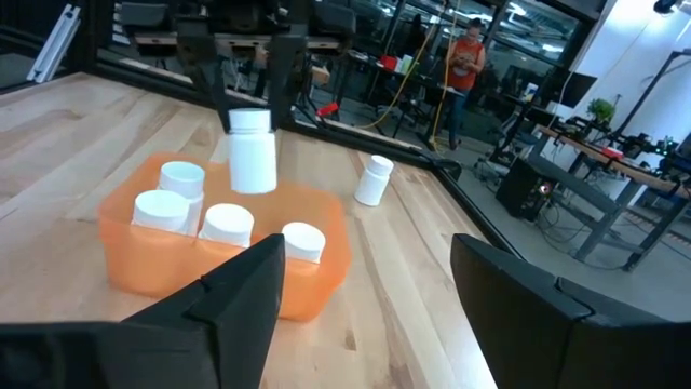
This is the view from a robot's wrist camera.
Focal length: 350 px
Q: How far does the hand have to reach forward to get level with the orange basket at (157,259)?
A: About 11.6 cm
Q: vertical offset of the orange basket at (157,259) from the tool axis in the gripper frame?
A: 7.3 cm down
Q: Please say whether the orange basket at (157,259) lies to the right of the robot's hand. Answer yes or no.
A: No
